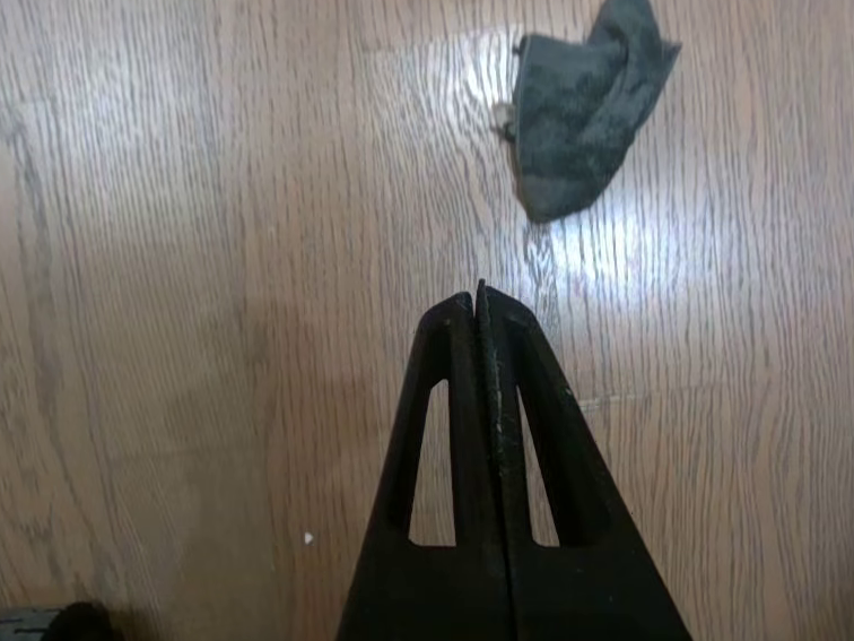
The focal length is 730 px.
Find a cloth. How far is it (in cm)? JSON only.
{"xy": [584, 105], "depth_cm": 51.0}
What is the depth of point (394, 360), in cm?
58.3
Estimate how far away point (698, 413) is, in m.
0.575
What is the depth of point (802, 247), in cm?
56.6
